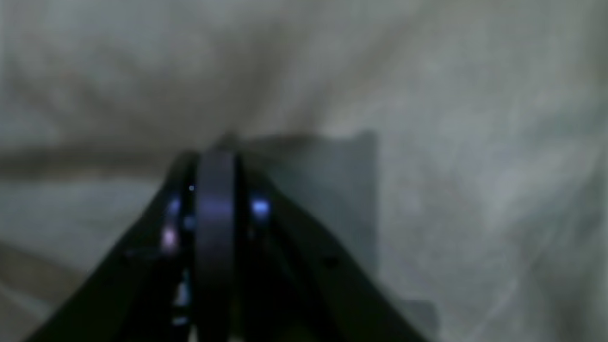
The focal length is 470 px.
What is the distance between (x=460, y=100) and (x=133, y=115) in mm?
78

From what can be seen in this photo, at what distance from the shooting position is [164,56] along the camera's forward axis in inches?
4.46

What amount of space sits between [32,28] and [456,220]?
11.4cm

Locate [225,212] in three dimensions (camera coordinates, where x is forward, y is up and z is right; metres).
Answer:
(0.089, -0.008, -0.015)

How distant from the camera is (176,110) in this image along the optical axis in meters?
0.117

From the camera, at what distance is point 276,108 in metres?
0.117

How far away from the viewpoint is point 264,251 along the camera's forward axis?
0.087 metres

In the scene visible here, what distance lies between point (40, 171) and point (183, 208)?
5.4cm

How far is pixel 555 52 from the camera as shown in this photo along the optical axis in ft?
0.382

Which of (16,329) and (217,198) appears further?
(16,329)

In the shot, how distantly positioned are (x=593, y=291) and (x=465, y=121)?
5.6cm

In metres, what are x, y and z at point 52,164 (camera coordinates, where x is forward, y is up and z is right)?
(0.119, 0.002, -0.068)

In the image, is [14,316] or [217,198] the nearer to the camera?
[217,198]

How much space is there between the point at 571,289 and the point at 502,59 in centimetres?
6.1

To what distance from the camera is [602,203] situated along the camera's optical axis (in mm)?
124

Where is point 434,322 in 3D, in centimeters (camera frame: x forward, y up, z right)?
(13.1, -4.1, 3.4)

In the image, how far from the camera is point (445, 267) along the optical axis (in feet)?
0.418

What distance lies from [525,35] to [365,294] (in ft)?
0.239

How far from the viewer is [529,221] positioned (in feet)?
0.410

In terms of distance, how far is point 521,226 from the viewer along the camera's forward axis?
4.93 inches
